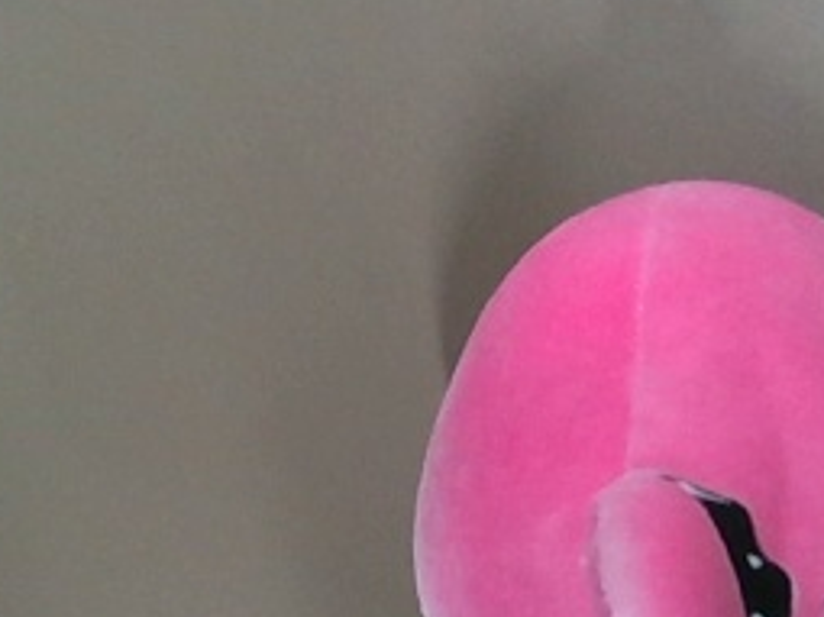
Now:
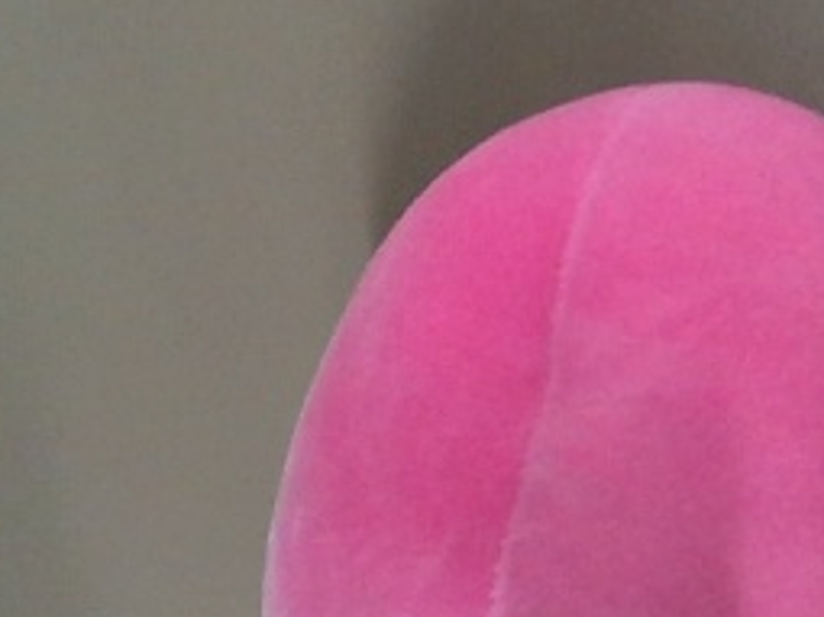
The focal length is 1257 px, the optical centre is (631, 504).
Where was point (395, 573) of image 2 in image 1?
[551, 480]
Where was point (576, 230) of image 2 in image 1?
[642, 265]
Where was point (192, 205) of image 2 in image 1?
[295, 310]
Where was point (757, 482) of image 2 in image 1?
[783, 401]
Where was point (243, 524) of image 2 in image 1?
[326, 569]
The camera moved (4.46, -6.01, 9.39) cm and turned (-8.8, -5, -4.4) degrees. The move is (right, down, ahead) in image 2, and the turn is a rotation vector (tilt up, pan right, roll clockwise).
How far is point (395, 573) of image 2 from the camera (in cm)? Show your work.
In image 1: (551, 480)
Lens distortion: small
Without the rotation = (551, 480) rotated by (8.8, 5, 4.4) degrees = (670, 283)
Disparity in y = 283 - 573 = -290 px
Pixels from centre = 283 - 504 = -221 px
Depth = (focal length * move down - pixels from centre * move ahead) / disparity = (1257 * (-6.01) - (-221) * 9.39) / (-290) = (-7554.57 - (-2075.19)) / (-290) = -5479.38 / (-290) = 18.9 cm
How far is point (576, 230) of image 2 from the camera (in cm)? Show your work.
In image 1: (642, 265)
Lens distortion: small
Without the rotation = (642, 265) rotated by (8.8, 5, 4.4) degrees = (782, 61)
Disparity in x = 782 - 576 = 206 px
Pixels from centre = 782 - 631 = 151 px
Depth = (focal length * move right - pixels from centre * move ahead) / disparity = (1257 * 4.46 - 151 * 9.39) / 206 = (5606.22 - 1417.89) / 206 = 4188.33 / 206 = 20.3 cm
